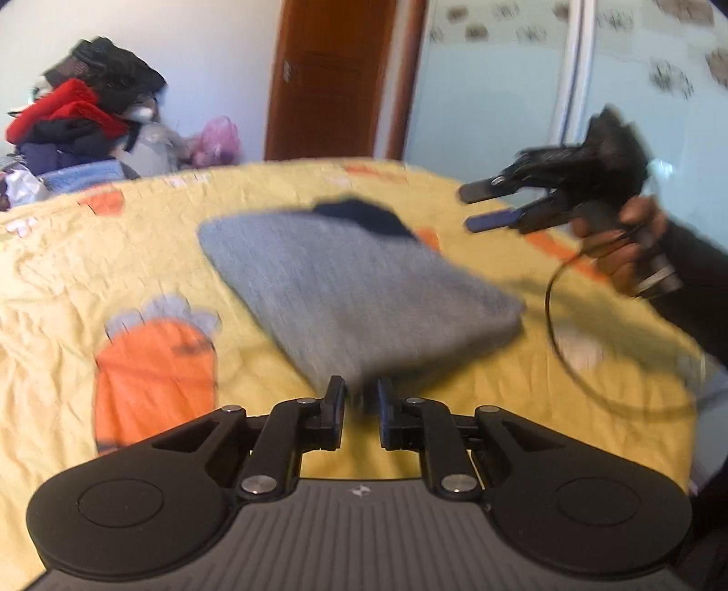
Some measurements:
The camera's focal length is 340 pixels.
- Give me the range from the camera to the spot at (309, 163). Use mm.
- I'd say 763 mm.
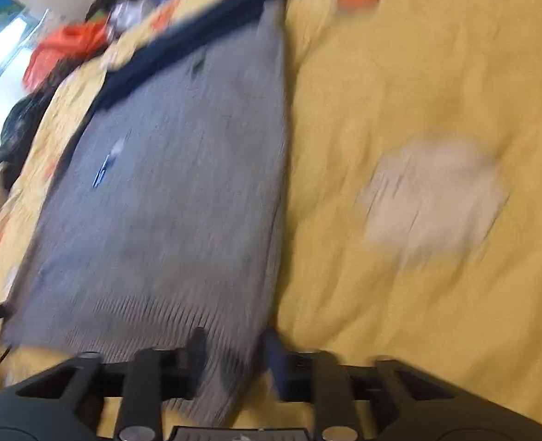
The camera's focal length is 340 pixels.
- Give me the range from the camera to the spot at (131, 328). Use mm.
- I'd say 207 mm.
